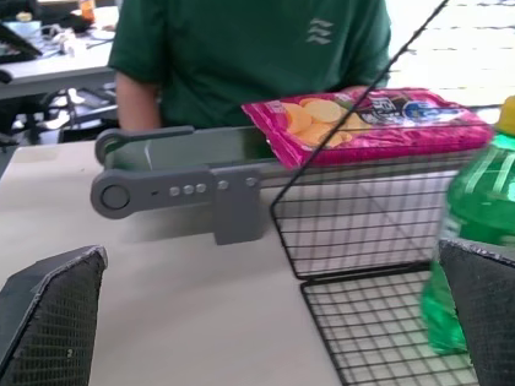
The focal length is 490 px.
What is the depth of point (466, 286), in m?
0.092
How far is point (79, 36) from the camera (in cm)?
138.0
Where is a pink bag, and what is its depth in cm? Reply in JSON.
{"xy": [367, 118], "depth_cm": 44.8}
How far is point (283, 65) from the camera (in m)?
0.887
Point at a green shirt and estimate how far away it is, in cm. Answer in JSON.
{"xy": [251, 28], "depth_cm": 84.5}
